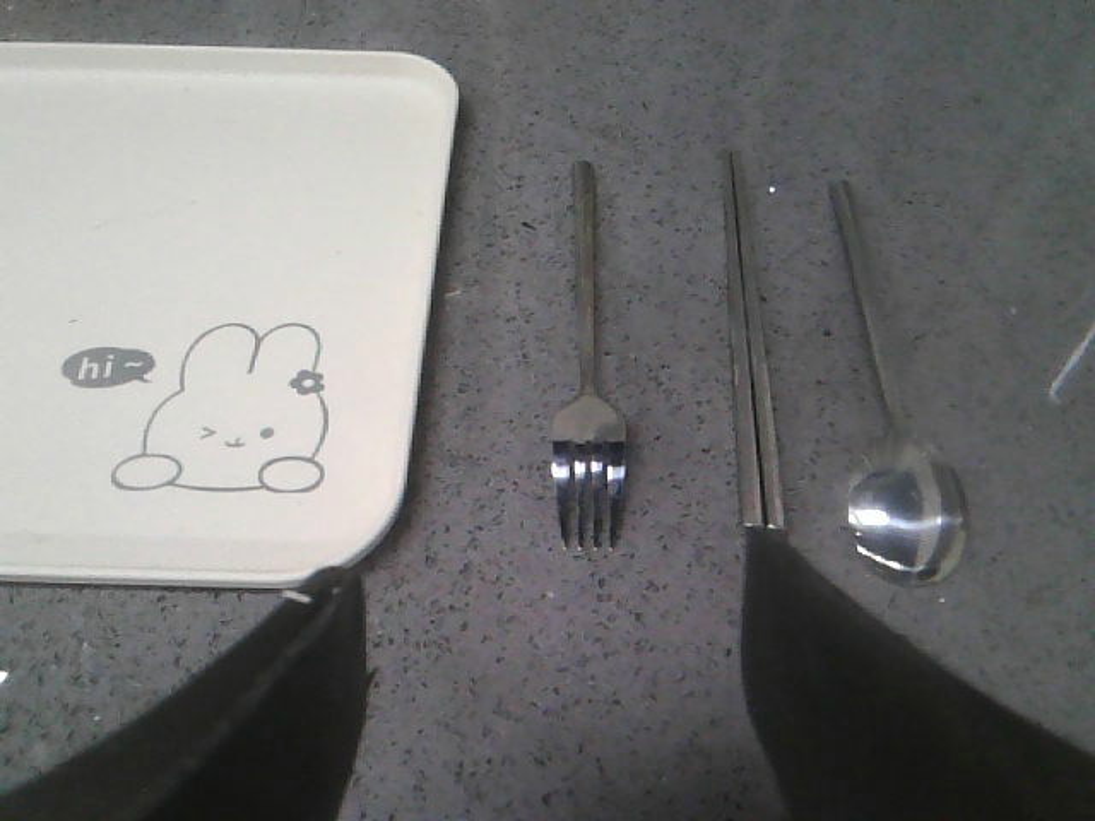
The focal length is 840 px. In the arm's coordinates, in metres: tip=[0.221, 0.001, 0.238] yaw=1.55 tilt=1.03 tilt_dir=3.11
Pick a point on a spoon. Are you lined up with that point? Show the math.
Spoon: at (907, 503)
Going straight down, the gripper lands: below the image
Gap right in the image ≈ 0.112 m
Gap up in the image ≈ 0.092 m
Image right, in the arm's axes = (cos(yaw), sin(yaw)) = (cos(1.55), sin(1.55)) = (0.021, 1.000)
Image up, in the arm's axes = (-sin(yaw), cos(yaw)) = (-1.000, 0.021)
Move = gap right × image right + gap up × image up = 0.112 × (0.021, 1.000) + 0.092 × (-1.000, 0.021) = (-0.090, 0.114) m
Target = tip + move = (0.221, 0.001) + (-0.090, 0.114) = (0.131, 0.115) m
Length of the move = √((-0.090)² + 0.114²) = 0.145 m
Lined up (within 0.02 m)? 0.145 ≥ 0.02, so no
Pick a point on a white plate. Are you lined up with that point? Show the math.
White plate: at (223, 212)
Going straight down, the gripper lands: below the image
Gap right in the image ≈ -0.135 m
Gap up in the image ≈ 0.229 m
Image right, in the arm's axes = (cos(yaw), sin(yaw)) = (cos(1.55), sin(1.55)) = (0.021, 1.000)
Image up, in the arm's axes = (-sin(yaw), cos(yaw)) = (-1.000, 0.021)
Move = gap right × image right + gap up × image up = -0.135 × (0.021, 1.000) + 0.229 × (-1.000, 0.021) = (-0.232, -0.130) m
Target = tip + move = (0.221, 0.001) + (-0.232, -0.130) = (-0.011, -0.129) m
Length of the move = √((-0.232)² + (-0.130)²) = 0.266 m
Lined up (within 0.02 m)? 0.266 ≥ 0.02, so no
